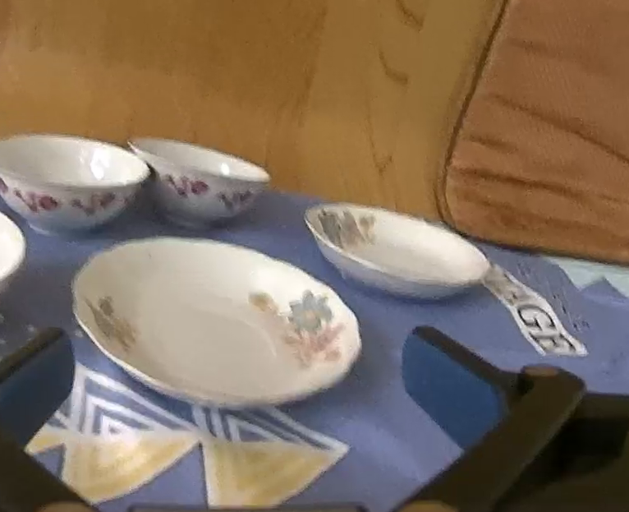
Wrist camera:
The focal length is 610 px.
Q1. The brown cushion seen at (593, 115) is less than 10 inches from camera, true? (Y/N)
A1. N

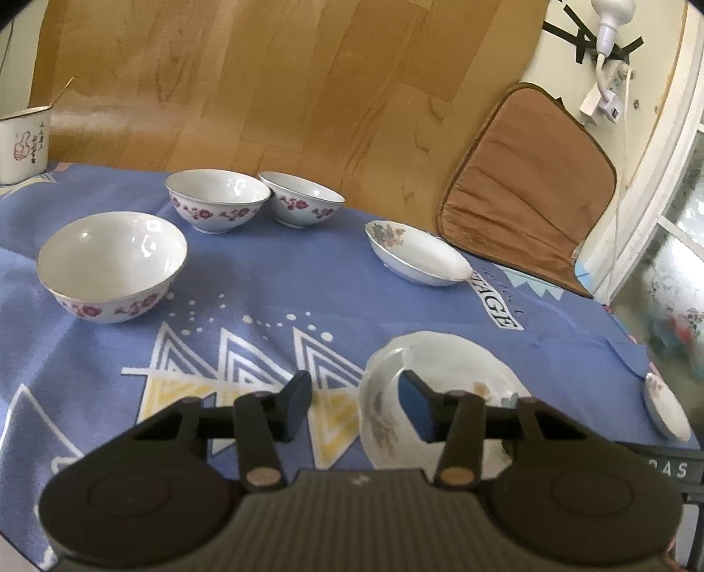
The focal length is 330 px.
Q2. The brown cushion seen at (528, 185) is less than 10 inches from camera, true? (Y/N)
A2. N

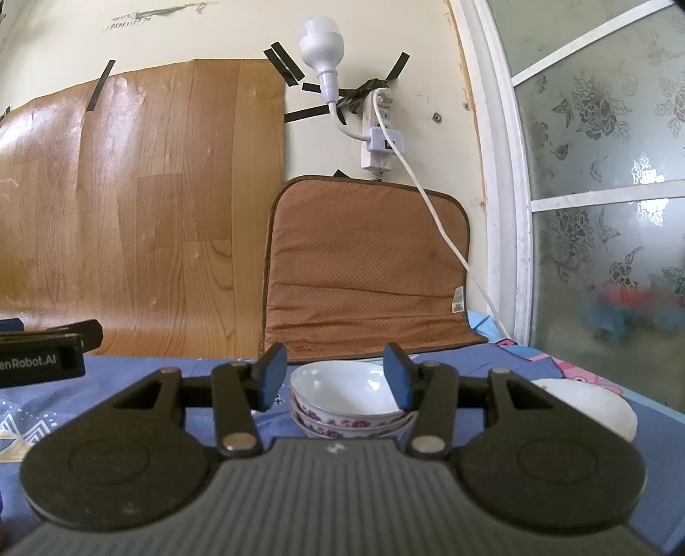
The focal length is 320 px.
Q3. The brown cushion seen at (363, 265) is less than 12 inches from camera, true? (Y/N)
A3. N

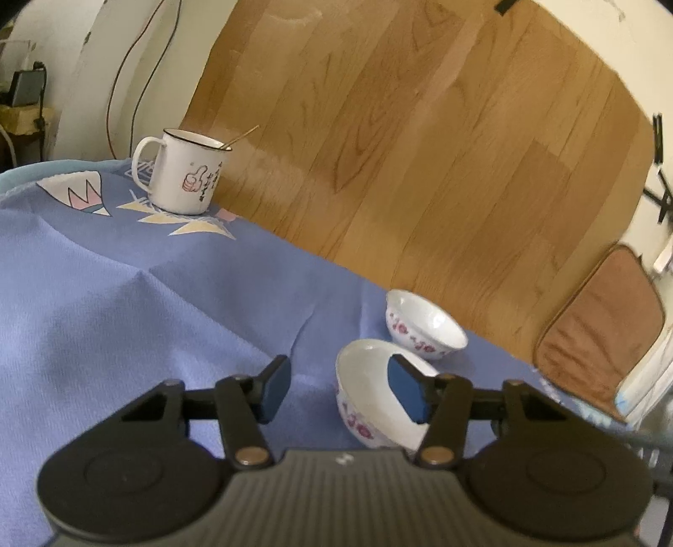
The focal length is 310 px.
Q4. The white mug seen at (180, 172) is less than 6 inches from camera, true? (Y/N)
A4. N

